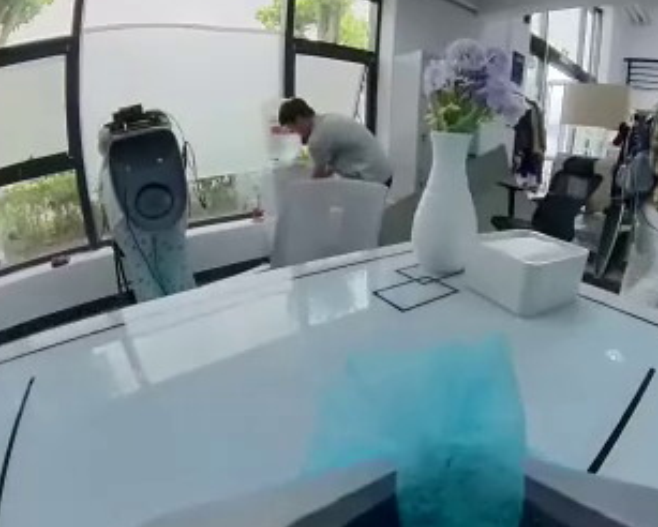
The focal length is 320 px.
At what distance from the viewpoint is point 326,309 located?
1.295 ft

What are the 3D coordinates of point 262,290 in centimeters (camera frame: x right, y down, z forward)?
(-9.2, 3.6, 46.7)

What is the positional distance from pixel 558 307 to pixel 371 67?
3.551 meters

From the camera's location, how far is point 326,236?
1182mm

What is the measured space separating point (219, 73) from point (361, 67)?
1.395m

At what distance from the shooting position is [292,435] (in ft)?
0.723

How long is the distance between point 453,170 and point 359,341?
0.913 ft

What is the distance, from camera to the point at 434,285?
42.8 cm

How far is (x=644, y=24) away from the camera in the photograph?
436.3 centimetres

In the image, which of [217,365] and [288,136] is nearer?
[217,365]

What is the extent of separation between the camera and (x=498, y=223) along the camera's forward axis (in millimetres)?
2302

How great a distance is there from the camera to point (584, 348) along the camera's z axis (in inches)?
9.85

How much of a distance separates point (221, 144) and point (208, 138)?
122 millimetres

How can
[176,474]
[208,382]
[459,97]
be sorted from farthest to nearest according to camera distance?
[459,97] → [208,382] → [176,474]

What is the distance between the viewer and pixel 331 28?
9.592ft

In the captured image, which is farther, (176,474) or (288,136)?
(288,136)

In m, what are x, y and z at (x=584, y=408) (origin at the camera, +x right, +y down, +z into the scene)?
(0.190, 0.115, 0.183)

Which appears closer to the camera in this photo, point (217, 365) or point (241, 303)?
point (217, 365)

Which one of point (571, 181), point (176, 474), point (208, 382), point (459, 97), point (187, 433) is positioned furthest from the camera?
point (571, 181)

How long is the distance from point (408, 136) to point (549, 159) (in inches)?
117.14

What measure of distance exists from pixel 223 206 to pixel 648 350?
3.192 metres

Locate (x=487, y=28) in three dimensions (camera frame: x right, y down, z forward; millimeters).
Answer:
(1706, -3007, 3268)

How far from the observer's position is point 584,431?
0.164m
